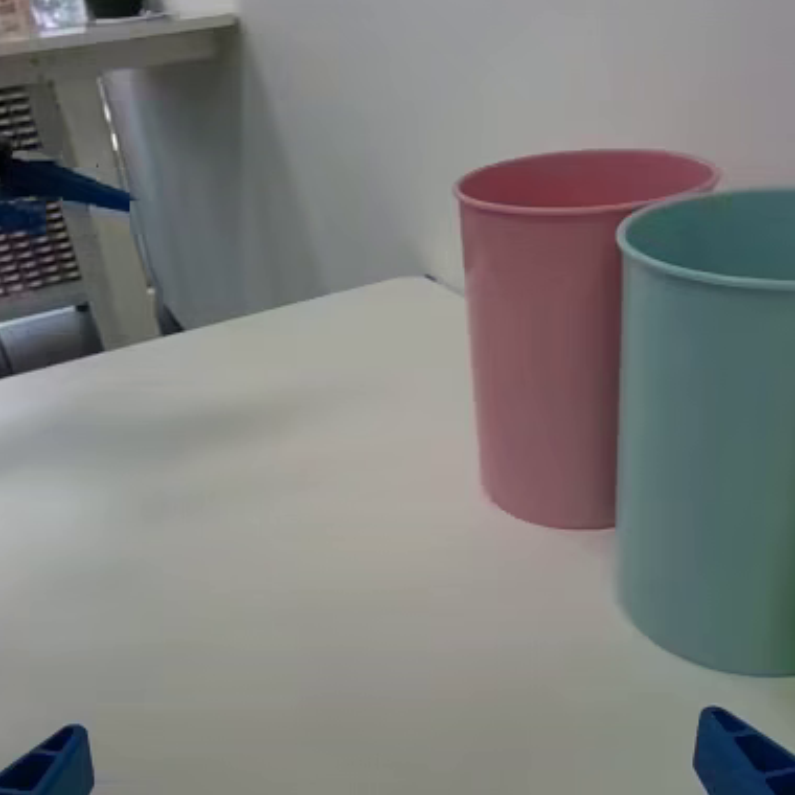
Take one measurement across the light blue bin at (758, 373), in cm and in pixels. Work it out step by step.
Actual span: about 26.0 cm
Edge pixels: (756, 674), (760, 191)
Apparent span = sqrt((760 - 756)^2 + (674 - 191)^2) = 483 px
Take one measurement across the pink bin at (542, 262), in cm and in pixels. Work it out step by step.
Actual span: about 25.2 cm
Edge pixels: (491, 498), (596, 152)
Apparent span = sqrt((596 - 491)^2 + (498 - 152)^2) = 362 px
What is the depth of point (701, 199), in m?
0.437
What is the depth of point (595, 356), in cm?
47.2
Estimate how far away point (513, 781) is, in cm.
38.8
